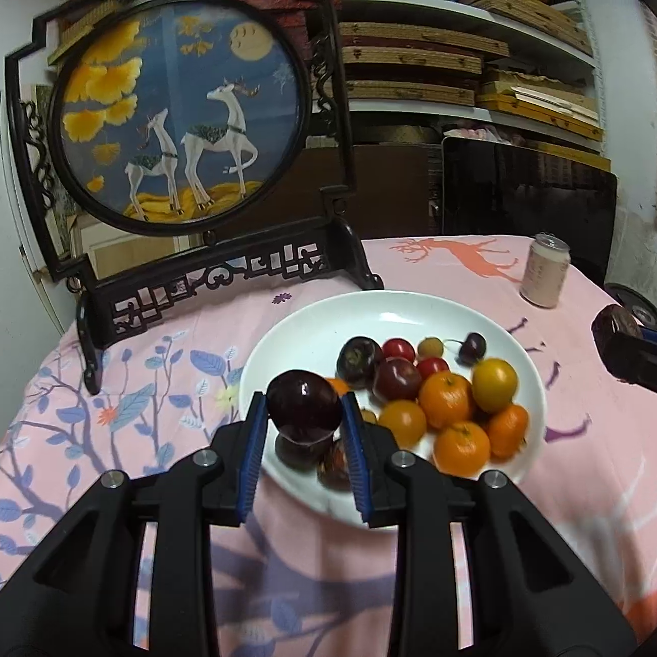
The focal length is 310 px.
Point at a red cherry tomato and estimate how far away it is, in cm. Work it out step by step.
Pixel: (396, 347)
Endpoints: (382, 346), (415, 352)
Size in the image = √((415 - 382)² + (352 - 346)²) = 34 px
Real size ≈ 3.0 cm
Distance from the camera = focal length · real size / size in the image = 310 · 3.0 / 34 = 27.4 cm
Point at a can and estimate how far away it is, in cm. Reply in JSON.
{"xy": [548, 263], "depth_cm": 30.8}
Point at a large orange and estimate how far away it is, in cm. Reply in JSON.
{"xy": [460, 453], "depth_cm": 16.7}
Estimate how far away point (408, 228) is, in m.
1.068
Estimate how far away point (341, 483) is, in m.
0.177
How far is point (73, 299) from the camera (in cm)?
116.3
